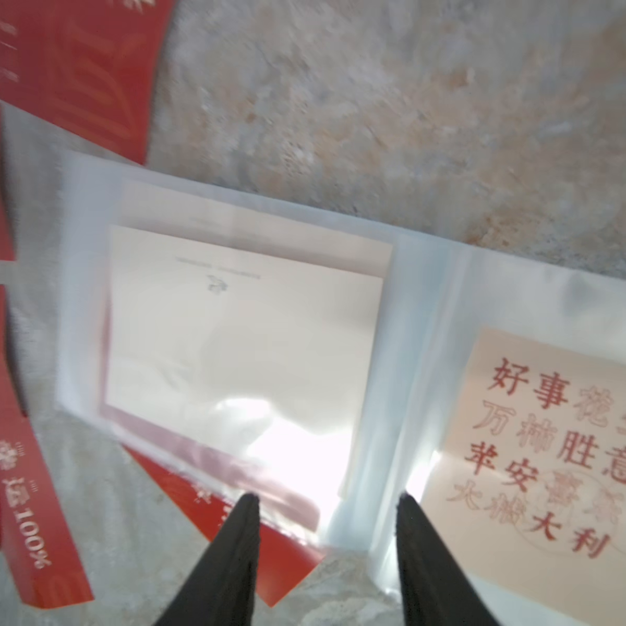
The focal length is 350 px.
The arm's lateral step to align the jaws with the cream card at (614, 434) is 0.102 m to the right.
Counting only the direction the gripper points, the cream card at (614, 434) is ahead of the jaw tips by 0.034 m.
